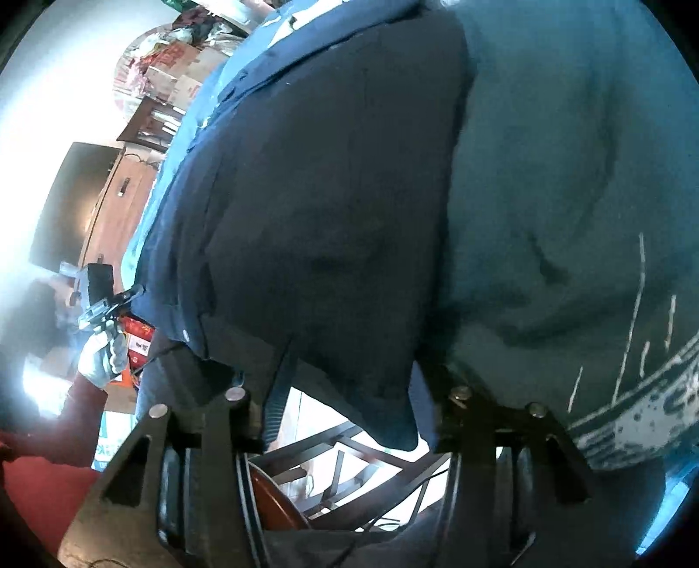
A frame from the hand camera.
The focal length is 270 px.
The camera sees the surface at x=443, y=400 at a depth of 2.9 inches.
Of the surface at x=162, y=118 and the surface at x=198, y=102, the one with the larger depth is the surface at x=162, y=118.
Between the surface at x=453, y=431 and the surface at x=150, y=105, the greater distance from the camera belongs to the surface at x=150, y=105.
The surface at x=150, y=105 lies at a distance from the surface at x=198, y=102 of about 51.9 inches.
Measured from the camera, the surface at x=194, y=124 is 20.9 inches away.
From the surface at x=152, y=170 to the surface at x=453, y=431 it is 66.6 inches.
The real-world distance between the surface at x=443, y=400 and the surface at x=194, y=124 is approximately 29.9 inches.
